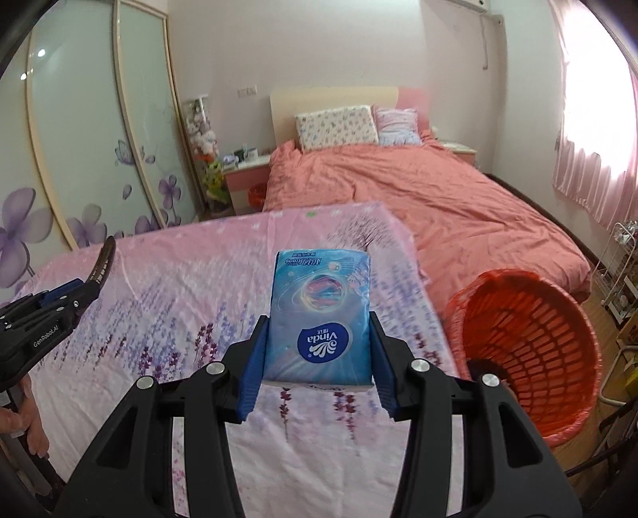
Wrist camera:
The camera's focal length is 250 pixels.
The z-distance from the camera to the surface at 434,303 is 57.0 centimetres.
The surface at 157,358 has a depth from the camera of 23.8 centimetres.
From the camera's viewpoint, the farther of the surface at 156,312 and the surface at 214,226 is the surface at 214,226.
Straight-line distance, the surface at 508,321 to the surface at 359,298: 40.5 centimetres.
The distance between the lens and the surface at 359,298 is 11.2 centimetres.
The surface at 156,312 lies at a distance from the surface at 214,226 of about 23.9 centimetres.
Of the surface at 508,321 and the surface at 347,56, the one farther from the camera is the surface at 347,56.
